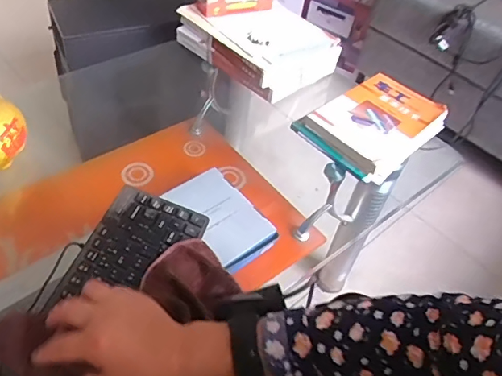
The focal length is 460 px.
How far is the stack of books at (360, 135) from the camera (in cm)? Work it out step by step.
Edges: (291, 128), (448, 111)
True size ≈ 27.7 cm
Size in pixels = √((448 - 291)² + (128 - 111)²) = 158 px
Depth = focal length · true size / size in pixels = 460 · 27.7 / 158 = 80.6 cm
